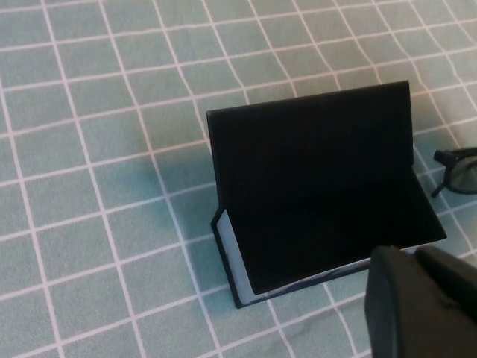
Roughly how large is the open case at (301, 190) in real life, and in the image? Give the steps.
True size ≈ 15.6 cm
Endpoints: (216, 211), (413, 163)
Size in the image = √((413 − 216)² + (211 − 163)²) = 203 px
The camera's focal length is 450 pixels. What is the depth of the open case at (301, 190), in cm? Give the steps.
Distance from the camera = focal length × true size ÷ size in the image = 450 × 15.6 ÷ 203 = 34.6 cm
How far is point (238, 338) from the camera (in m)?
0.317
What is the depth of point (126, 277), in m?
0.322
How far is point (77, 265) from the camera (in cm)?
32.0
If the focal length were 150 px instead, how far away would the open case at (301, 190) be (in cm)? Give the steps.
Distance from the camera = focal length × true size ÷ size in the image = 150 × 15.6 ÷ 203 = 11.5 cm
